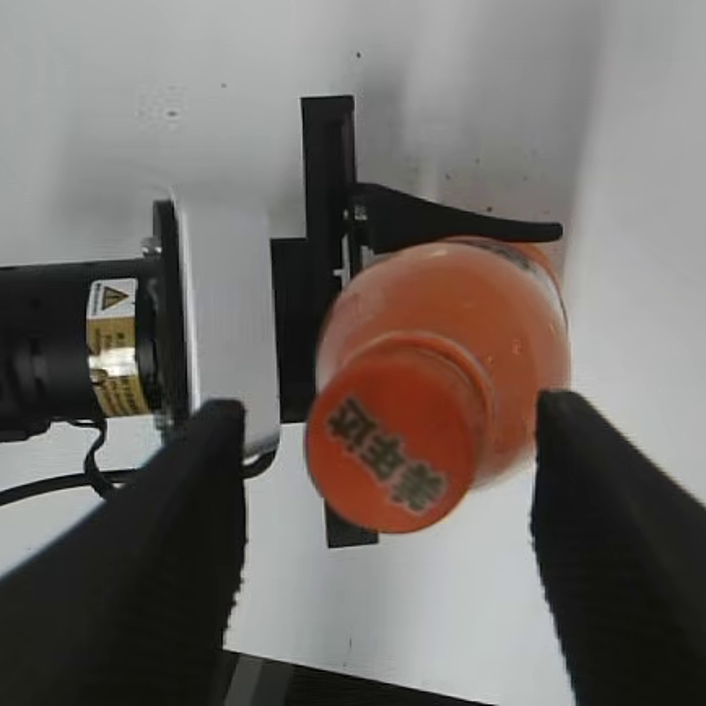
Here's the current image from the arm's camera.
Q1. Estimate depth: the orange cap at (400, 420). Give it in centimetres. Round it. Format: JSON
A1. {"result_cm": 12}

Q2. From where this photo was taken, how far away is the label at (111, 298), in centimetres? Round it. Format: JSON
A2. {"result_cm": 25}

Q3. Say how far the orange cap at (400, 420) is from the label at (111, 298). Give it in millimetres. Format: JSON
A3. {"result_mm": 157}

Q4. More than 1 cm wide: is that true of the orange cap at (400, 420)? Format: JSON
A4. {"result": true}

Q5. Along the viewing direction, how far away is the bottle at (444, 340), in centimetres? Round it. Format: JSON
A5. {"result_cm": 13}

